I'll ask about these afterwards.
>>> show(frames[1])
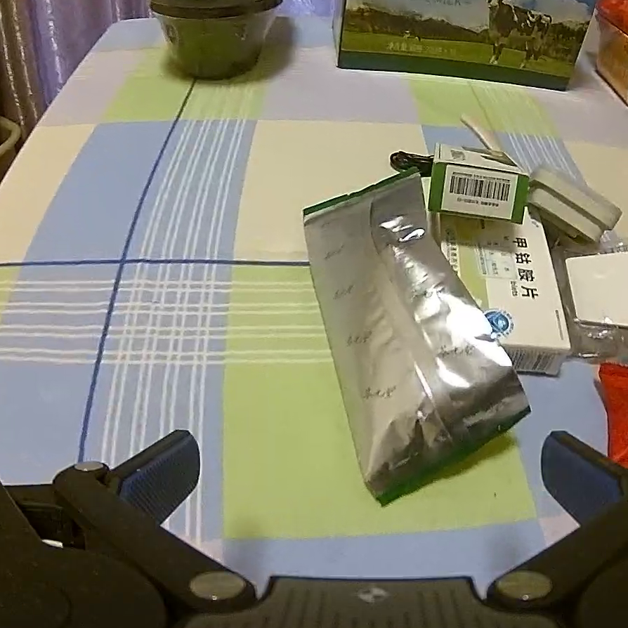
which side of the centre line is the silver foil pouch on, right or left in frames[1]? right
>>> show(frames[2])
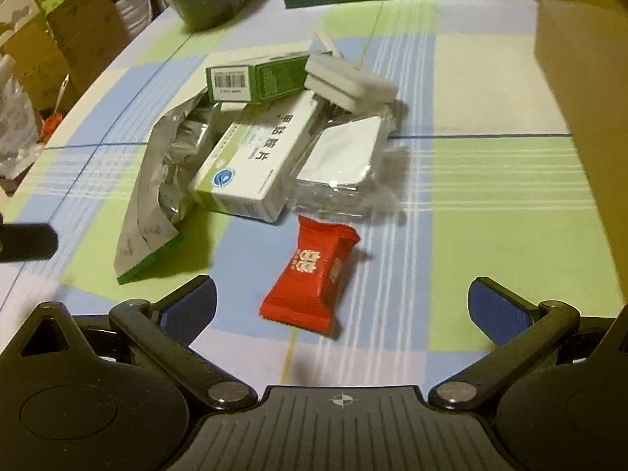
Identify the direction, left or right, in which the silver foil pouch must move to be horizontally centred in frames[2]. right
